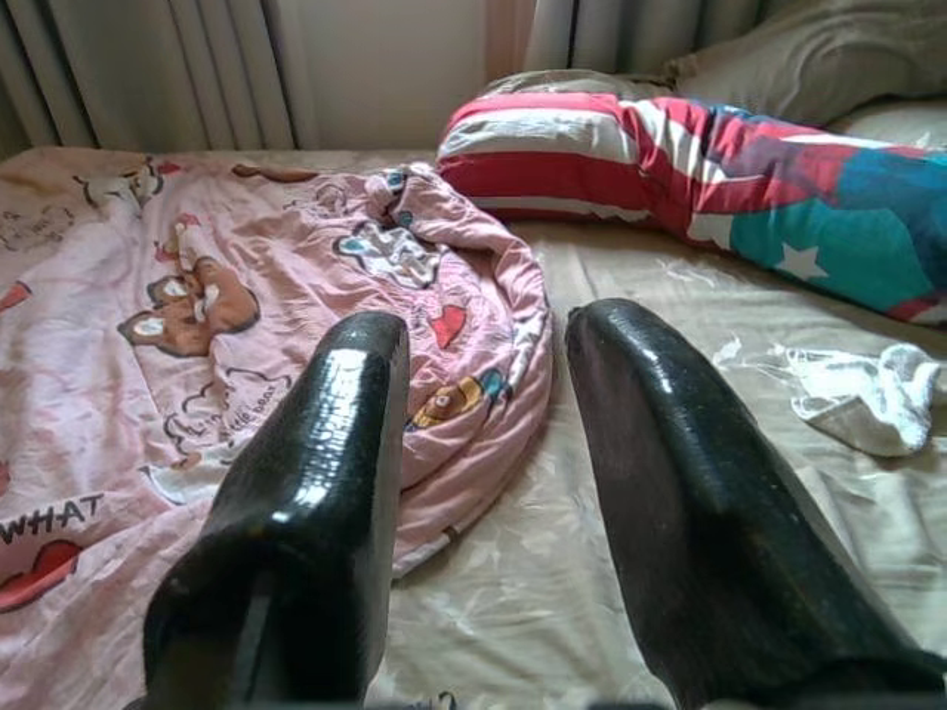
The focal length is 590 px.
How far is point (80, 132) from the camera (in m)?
1.235
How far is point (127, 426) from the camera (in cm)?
57.2
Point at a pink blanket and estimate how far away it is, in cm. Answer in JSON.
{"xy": [172, 287], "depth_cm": 78.3}
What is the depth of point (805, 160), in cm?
75.5
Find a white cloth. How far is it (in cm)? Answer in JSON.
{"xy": [869, 403], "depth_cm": 60.1}
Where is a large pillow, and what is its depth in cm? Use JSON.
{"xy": [839, 213], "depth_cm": 72.1}
